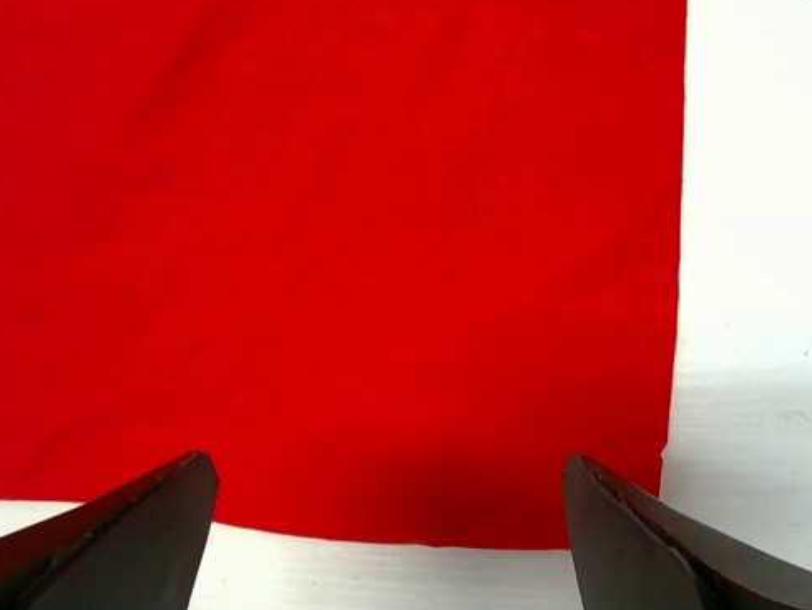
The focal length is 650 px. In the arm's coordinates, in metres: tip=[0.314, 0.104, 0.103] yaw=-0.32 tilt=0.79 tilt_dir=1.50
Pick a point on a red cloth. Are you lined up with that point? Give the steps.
Red cloth: pixel (342, 243)
Spot straight below the gripper: (460, 413)
Error right in the image ~ -0.045 m
Error up in the image ~ 0.062 m
Image right, in the arm's axes = (cos(yaw), sin(yaw)) = (cos(-0.32), sin(-0.32)) = (0.949, -0.315)
Image up, in the arm's axes = (-sin(yaw), cos(yaw)) = (0.315, 0.949)
Move = error right * image right + error up * image up = -0.045 * (0.949, -0.315) + 0.062 * (0.315, 0.949) = (-0.023, 0.073) m
New position = tip + move = (0.314, 0.104) + (-0.023, 0.073) = (0.291, 0.177) m
Distance to move = sqrt((-0.023)**2 + 0.073**2) = 0.077 m
Lined up (within 0.02 m)? 0.077 >= 0.02, so no
